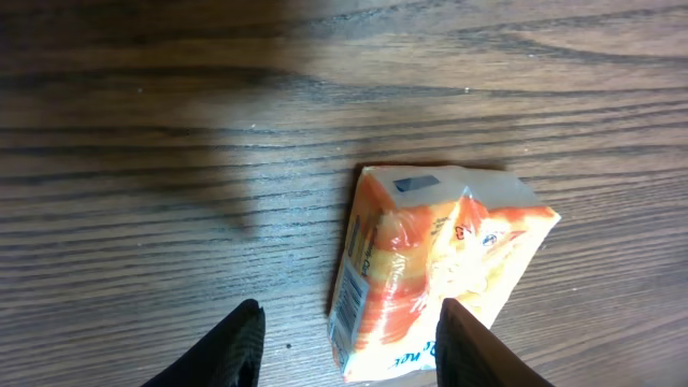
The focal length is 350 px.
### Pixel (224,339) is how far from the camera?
7.0 cm

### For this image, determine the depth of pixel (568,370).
22.4 cm

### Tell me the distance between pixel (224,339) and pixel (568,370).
24.3 cm

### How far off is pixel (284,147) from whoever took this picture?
9.3 cm

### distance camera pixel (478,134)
10.5 cm

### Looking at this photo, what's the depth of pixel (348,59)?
8.4 cm

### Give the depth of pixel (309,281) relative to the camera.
12.3 cm

